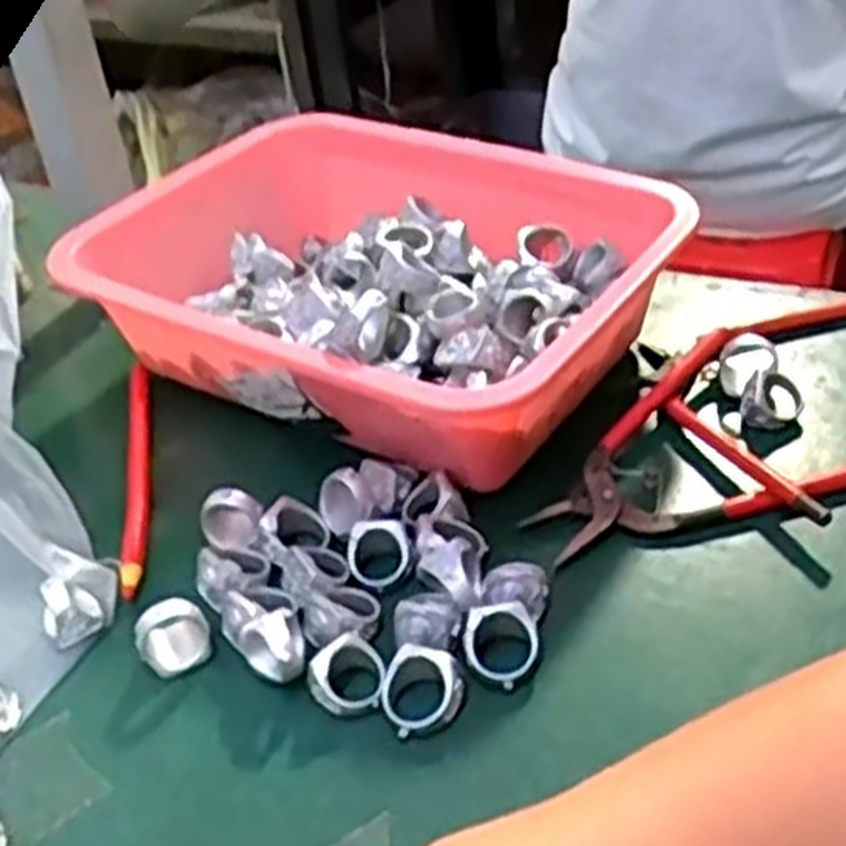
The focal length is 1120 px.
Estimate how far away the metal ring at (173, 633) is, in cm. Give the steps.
Opposite edges: (172, 596), (172, 678)
Actual span ~ 3.0 cm
Span in pixels = 678 - 596 = 82 px
Distance = focal length * actual span / span in pixels = 1120 * 3.0 / 82 = 41.0 cm
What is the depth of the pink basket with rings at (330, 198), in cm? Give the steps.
Opposite edges: (96, 214), (592, 390)
Actual span ~ 24.8 cm
Span in pixels = sqrt((592 - 96)**2 + (390 - 214)**2) = 526 px
Distance = focal length * actual span / span in pixels = 1120 * 24.8 / 526 = 52.8 cm
